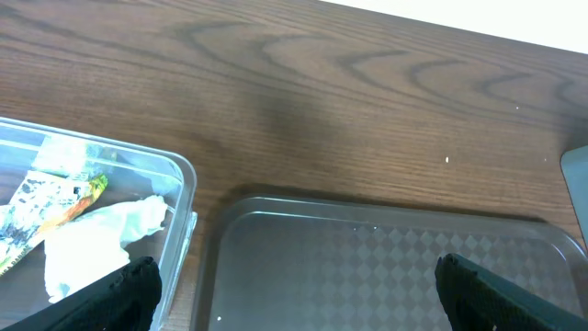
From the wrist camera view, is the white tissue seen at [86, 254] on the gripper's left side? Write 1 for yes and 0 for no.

1

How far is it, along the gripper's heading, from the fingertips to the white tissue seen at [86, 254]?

10.3 cm.

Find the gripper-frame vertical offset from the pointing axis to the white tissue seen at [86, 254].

Down by 8.9 cm.

